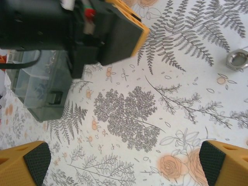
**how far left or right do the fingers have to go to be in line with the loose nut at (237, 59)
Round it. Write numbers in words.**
Right eleven centimetres

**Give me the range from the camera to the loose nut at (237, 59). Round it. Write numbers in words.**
Fifteen centimetres

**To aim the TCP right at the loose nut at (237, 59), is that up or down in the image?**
Up

